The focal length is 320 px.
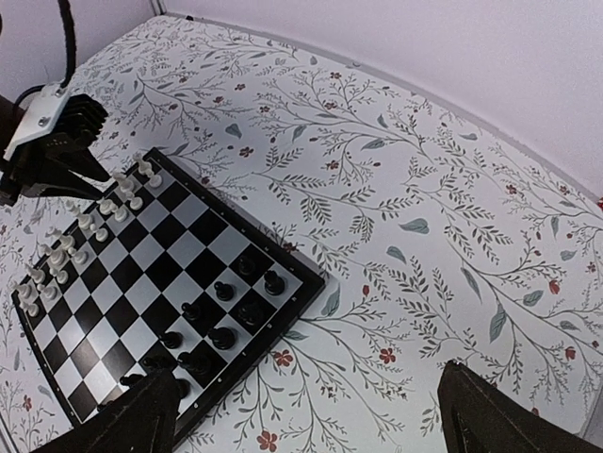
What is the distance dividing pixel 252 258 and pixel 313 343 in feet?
0.31

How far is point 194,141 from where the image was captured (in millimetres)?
401

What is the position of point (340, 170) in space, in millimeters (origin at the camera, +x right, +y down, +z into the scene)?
(42, -60, 357)

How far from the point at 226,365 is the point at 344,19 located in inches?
19.83

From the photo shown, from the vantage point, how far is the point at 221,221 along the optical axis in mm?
316

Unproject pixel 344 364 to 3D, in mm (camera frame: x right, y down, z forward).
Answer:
(35, 119, 255)

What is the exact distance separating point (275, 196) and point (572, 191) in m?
0.39

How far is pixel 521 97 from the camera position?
0.34 metres

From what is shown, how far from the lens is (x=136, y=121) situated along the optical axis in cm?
43.9

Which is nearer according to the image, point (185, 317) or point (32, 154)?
point (32, 154)

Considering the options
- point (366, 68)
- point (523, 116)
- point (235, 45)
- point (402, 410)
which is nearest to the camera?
point (402, 410)

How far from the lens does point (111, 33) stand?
656 millimetres

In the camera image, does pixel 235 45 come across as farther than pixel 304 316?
Yes

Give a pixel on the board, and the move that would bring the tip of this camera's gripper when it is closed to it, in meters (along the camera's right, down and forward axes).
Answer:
(160, 274), offset (-0.140, -0.004, 0.197)

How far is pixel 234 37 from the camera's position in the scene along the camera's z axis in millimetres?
545

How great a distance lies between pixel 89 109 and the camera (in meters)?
0.17

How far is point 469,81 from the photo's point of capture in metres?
0.38

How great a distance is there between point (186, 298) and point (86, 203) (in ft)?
0.74
